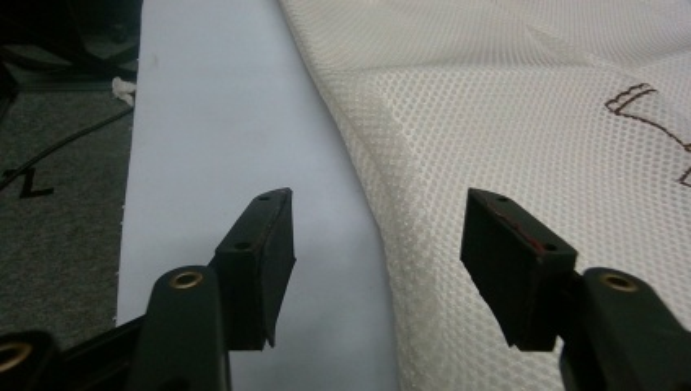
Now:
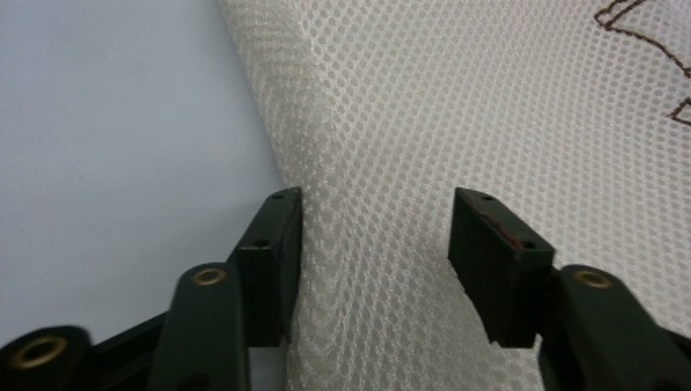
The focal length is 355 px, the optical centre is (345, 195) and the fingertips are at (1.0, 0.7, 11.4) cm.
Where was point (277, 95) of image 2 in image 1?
[368, 149]
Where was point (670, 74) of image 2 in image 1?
[673, 149]
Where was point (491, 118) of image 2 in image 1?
[533, 179]
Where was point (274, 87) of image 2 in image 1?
[365, 143]
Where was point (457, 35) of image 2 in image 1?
[501, 117]
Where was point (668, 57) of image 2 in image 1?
[669, 136]
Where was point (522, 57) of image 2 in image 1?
[552, 134]
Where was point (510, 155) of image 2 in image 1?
[552, 208]
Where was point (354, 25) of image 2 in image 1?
[426, 109]
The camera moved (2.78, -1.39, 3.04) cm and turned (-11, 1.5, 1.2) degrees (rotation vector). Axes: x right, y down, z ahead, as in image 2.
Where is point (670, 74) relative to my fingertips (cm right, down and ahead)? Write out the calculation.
Match in image 1: (673, 149)
Lens distortion: small
Without the rotation = (673, 149) rotated by (11, -1.5, -1.2) degrees = (669, 72)
Parallax in y = 72 - 74 = -2 px, too small to triangulate
Depth by eye ≈ 15.8 cm
Right of the camera ≈ 14.6 cm
Down from the camera ≈ -5.5 cm
From the fingertips = (right, down, depth) - fingertips = (14.6, -5.5, 15.8) - (1.0, 0.7, 11.4) = (13.6, -6.2, 4.4) cm
Between the fingers? no
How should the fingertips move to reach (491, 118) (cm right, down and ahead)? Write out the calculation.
Match in image 1: (533, 179)
Lens distortion: small
Without the rotation = (533, 179) rotated by (11, -1.5, -1.2) degrees = (525, 106)
Parallax in x = 525 - 491 = 34 px
Pixels from centre = 525 - 345 = 180 px
Depth = (focal length × move right - pixels from centre × move ahead) / parallax = (355 × 2.78 - 180 × 3.04) / 34 = (986.9 - 547.2) / 34 = 439.7 / 34 = 12.9 cm
Right of the camera = (x - centre x) × depth / focal length = (491 - 345) × 12.9 / 355 = 5.3 cm
Down from the camera = (y - centre y) × depth / focal length = (118 - 195) × 12.9 / 355 = -2.8 cm
From the fingertips = (right, down, depth) - fingertips = (5.3, -2.8, 12.9) - (1.0, 0.7, 11.4) = (4.3, -3.5, 1.5) cm
Between the fingers? no
